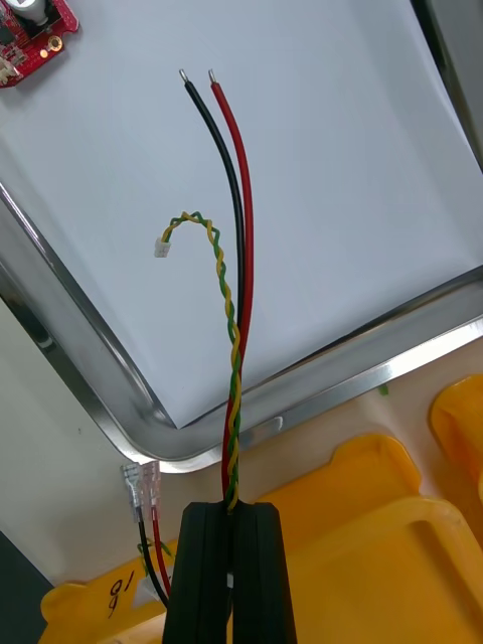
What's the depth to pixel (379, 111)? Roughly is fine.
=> 0.19 m
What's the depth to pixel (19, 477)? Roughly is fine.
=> 0.27 m
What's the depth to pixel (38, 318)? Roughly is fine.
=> 0.20 m
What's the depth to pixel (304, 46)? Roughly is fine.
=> 0.18 m
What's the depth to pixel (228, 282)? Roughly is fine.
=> 0.22 m
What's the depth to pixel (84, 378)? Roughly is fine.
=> 0.21 m
